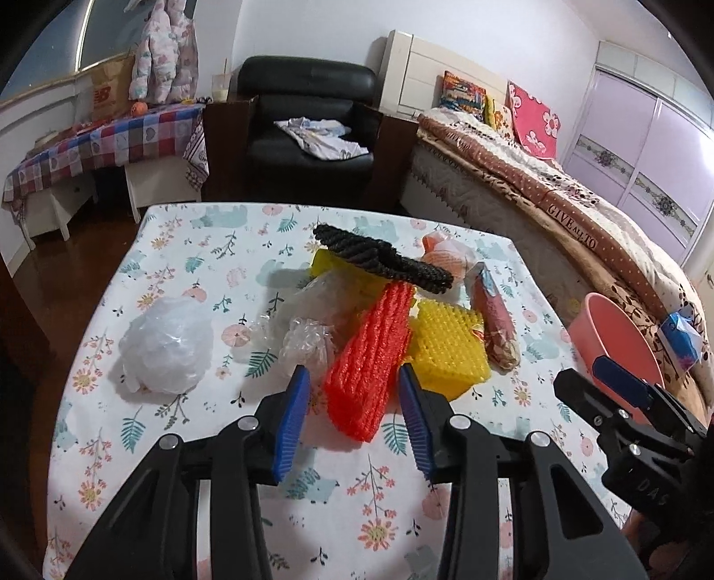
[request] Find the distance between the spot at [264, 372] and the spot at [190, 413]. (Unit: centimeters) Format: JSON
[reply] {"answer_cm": 5.9}
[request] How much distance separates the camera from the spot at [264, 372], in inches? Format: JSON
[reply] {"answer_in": 6.9}
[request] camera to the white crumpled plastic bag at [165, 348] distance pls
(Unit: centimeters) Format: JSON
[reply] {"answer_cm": 12.0}
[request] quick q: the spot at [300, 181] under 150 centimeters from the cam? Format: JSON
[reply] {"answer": true}
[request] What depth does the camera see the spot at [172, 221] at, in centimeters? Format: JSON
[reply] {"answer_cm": 25.7}
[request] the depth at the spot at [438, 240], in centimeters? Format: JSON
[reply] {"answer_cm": 27.3}
